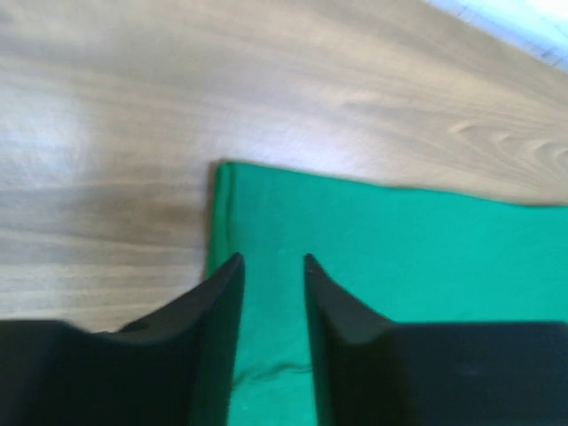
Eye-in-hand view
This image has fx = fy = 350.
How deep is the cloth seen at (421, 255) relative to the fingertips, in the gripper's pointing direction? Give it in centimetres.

6 centimetres

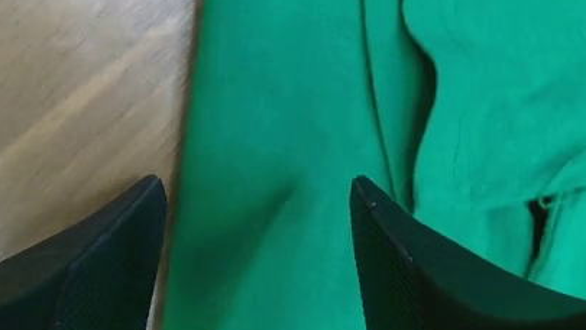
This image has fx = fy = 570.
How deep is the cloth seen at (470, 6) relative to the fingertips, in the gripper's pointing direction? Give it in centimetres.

6 centimetres

